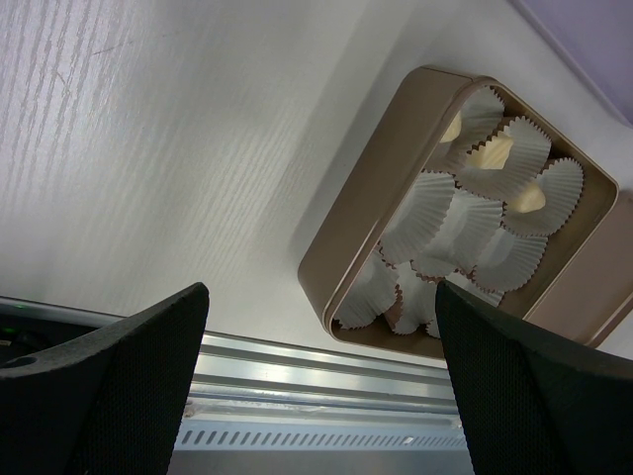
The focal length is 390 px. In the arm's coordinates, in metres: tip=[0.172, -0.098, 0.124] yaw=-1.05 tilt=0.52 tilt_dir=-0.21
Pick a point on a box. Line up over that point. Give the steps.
Box: pixel (366, 208)
Going straight down, the gripper lands at: (252, 185)
Error right in the image ≈ 0.062 m
Error up in the image ≈ -0.010 m
Image right, in the arm's axes = (cos(yaw), sin(yaw)) = (cos(-1.05), sin(-1.05)) = (0.498, -0.867)
Image up, in the arm's axes = (-sin(yaw), cos(yaw)) = (0.867, 0.498)
Move = error right × image right + error up × image up = 0.062 × (0.498, -0.867) + (-0.010) × (0.867, 0.498) = (0.022, -0.059) m
New position = tip + move = (0.172, -0.098) + (0.022, -0.059) = (0.194, -0.157) m
Length of the move = √(0.022² + (-0.059)²) = 0.063 m
Lined up already (within 0.02 m)? 0.063 ≥ 0.02, so no
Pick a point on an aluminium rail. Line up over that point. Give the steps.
Aluminium rail: pixel (316, 367)
Going straight down, the gripper lands at: (252, 185)
Error right in the image ≈ 0.044 m
Error up in the image ≈ -0.184 m
Image right, in the arm's axes = (cos(yaw), sin(yaw)) = (cos(-1.05), sin(-1.05)) = (0.498, -0.867)
Image up, in the arm's axes = (-sin(yaw), cos(yaw)) = (0.867, 0.498)
Move = error right × image right + error up × image up = 0.044 × (0.498, -0.867) + (-0.184) × (0.867, 0.498) = (-0.138, -0.130) m
New position = tip + move = (0.172, -0.098) + (-0.138, -0.130) = (0.034, -0.228) m
Length of the move = √((-0.138)² + (-0.130)²) = 0.190 m
Lined up already (within 0.02 m)? 0.190 ≥ 0.02, so no
